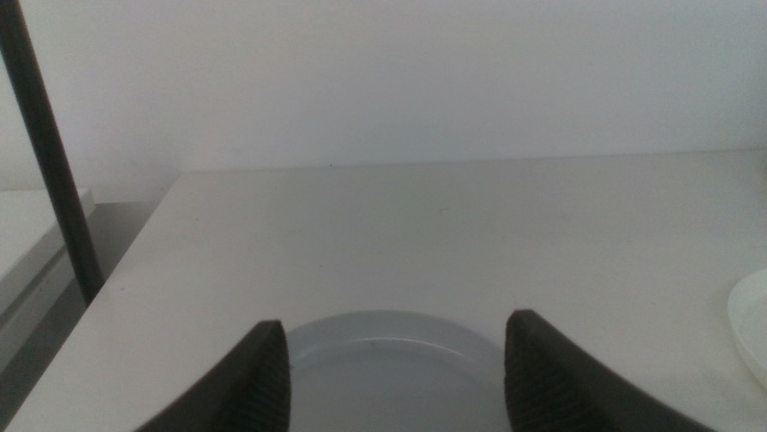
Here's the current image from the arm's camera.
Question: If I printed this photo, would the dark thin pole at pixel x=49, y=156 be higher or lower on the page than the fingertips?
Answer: higher

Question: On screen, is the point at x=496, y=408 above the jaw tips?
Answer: no

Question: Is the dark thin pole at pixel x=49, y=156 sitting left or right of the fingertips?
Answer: left

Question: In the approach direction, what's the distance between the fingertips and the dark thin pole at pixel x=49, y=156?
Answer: 0.286 metres

